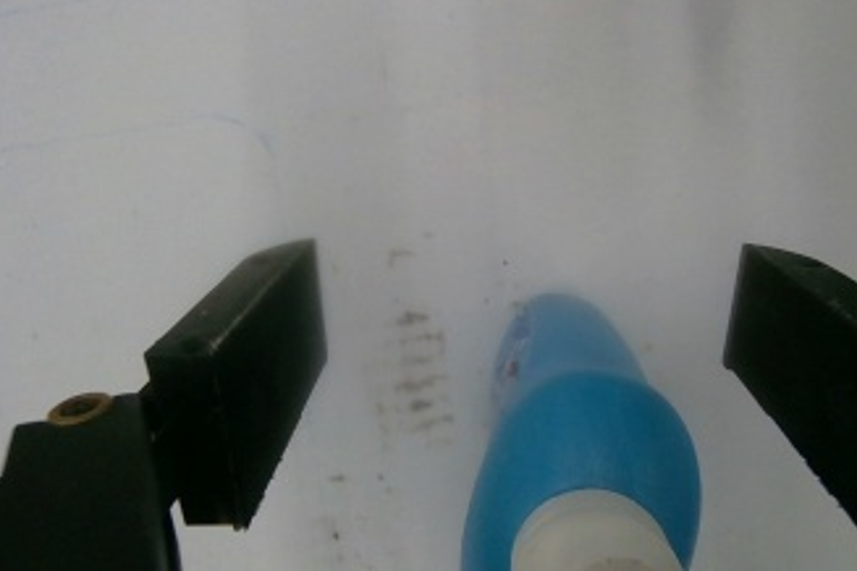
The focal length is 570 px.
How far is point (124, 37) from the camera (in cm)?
29.9
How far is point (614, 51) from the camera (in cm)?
27.7
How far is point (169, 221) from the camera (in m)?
0.30
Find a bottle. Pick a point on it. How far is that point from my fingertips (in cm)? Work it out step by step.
Where the fingertips would meet: at (518, 294), depth ~ 11.4 cm
Bottle: at (585, 438), depth ~ 11.9 cm
Ahead = object depth - fingertip depth = 11.9 - 11.4 = 0.5 cm
Right of the fingertips ~ 1.5 cm
Down from the fingertips ~ 3.1 cm
Straight-line distance = sqrt(ahead**2 + right**2 + down**2) = sqrt(0.5**2 + 1.5**2 + 3.1**2) = 3.5 cm
